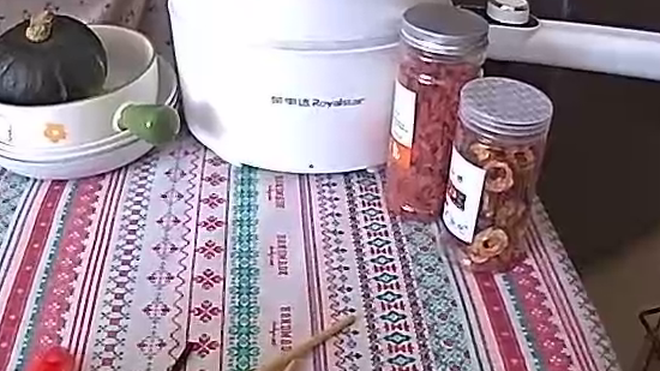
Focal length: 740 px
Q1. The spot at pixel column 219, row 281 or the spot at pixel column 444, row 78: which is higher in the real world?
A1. The spot at pixel column 444, row 78.

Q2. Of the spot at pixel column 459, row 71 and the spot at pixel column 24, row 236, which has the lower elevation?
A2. The spot at pixel column 24, row 236.

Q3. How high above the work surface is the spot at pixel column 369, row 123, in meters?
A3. 0.06 m.

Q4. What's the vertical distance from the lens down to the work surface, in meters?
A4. 0.32 m.

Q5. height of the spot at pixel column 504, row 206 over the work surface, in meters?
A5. 0.05 m.

